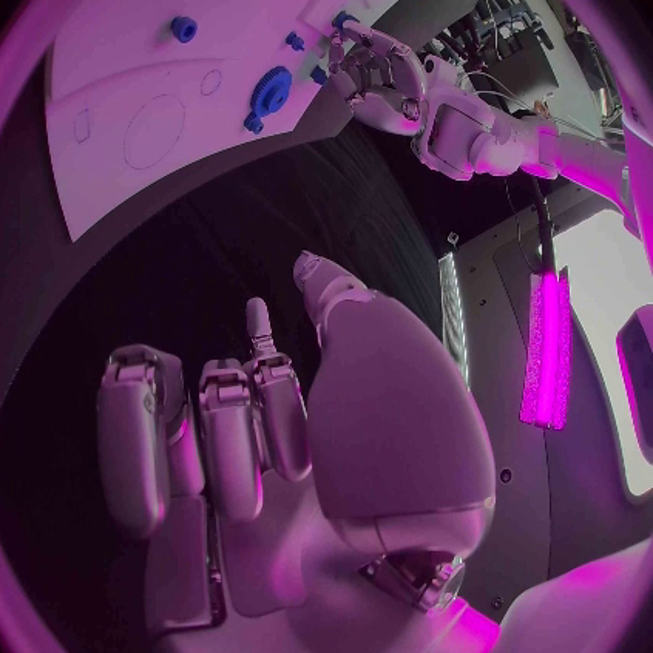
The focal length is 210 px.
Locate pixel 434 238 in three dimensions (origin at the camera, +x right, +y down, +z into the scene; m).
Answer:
(1.627, -1.074, 2.807)

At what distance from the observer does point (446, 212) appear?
8.247 feet

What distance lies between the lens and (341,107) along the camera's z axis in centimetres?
46.7

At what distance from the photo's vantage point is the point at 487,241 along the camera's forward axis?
223.5 centimetres

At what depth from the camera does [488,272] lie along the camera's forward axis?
1.963 m

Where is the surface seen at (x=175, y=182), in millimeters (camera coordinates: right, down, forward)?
(-199, -157, 209)

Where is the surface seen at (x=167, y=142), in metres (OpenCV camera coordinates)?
(-0.152, -0.146, 0.137)

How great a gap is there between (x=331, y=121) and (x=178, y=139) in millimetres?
515

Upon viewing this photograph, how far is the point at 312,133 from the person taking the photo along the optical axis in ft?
1.590

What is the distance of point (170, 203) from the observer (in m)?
0.222

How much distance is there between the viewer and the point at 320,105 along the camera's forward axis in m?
0.374

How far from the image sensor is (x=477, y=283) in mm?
2032

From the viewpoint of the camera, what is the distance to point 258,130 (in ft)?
0.754
